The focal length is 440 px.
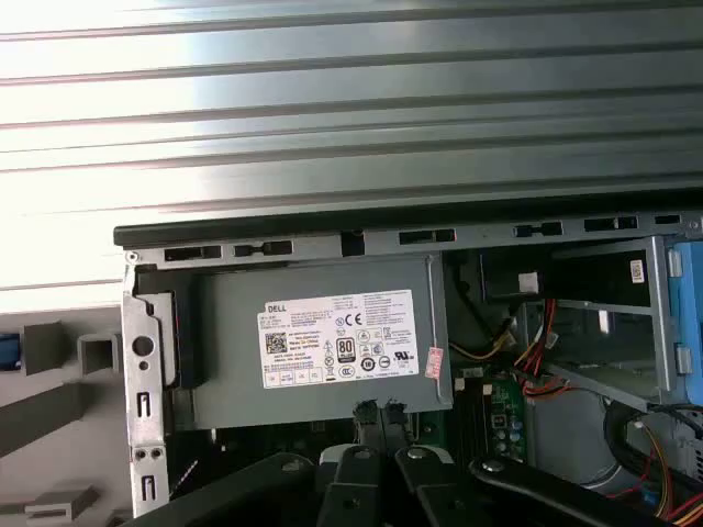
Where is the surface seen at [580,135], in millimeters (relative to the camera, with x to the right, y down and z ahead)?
(202, -118, 380)

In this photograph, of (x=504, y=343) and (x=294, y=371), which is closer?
(x=294, y=371)

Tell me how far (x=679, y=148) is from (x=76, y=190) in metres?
0.53

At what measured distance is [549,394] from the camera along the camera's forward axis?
34.5 cm

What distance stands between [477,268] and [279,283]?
9.9 cm

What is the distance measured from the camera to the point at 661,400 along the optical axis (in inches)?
8.48

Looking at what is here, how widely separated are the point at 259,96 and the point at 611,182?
31.7 cm

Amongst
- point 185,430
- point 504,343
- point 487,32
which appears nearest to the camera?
point 185,430

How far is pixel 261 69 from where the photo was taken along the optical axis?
1.230ft

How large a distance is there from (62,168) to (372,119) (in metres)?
0.27

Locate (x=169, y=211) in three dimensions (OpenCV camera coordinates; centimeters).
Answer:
(-15.5, -4.9, 37.0)

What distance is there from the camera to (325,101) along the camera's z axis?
14.78 inches

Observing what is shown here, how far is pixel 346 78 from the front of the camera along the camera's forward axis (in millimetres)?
376

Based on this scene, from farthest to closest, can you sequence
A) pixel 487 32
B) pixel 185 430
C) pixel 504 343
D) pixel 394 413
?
pixel 487 32
pixel 504 343
pixel 185 430
pixel 394 413

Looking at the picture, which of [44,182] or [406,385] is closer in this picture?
[406,385]

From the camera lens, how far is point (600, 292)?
0.27 meters

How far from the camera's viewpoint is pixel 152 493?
0.19 m

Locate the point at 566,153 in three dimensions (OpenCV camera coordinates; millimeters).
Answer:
(189, -102, 379)

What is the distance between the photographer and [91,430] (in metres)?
0.36

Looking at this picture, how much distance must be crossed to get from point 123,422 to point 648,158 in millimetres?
506

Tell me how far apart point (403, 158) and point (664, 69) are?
0.25 metres

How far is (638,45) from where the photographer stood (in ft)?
1.26

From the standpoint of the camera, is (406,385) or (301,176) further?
(301,176)
